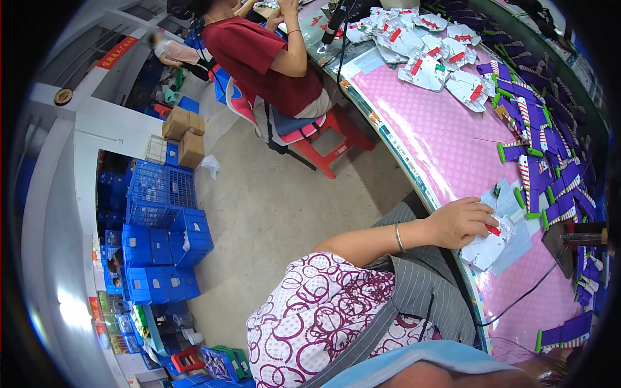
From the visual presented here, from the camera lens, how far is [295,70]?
0.481 metres

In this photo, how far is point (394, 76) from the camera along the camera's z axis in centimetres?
39.6

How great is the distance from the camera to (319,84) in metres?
0.677

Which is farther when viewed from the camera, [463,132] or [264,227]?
[264,227]

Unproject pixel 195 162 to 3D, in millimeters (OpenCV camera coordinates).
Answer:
(-1484, -444, 2084)

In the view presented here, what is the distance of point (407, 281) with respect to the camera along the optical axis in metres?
0.232

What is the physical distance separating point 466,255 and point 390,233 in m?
0.155

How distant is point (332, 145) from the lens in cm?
130.0

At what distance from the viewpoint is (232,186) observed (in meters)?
1.709

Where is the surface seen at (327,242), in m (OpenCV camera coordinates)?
(0.021, 0.081, 0.364)

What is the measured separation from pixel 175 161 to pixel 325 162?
6.618 feet

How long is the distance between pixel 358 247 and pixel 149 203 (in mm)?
2309

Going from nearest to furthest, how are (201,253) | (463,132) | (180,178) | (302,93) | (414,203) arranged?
(463,132) → (414,203) → (302,93) → (201,253) → (180,178)

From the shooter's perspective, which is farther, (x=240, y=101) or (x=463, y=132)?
(x=240, y=101)

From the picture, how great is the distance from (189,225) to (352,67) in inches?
75.73

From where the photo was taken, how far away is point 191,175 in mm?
2155

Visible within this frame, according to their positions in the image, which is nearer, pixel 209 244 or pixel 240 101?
pixel 240 101

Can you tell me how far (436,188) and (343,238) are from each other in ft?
0.668

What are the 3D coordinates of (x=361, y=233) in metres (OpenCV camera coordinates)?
(0.081, 0.065, 0.353)

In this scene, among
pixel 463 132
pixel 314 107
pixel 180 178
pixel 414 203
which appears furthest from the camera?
pixel 180 178

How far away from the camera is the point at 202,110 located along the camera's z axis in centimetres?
234.9

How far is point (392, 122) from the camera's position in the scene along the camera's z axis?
1.274 feet

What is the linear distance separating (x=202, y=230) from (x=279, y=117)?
1.485 m
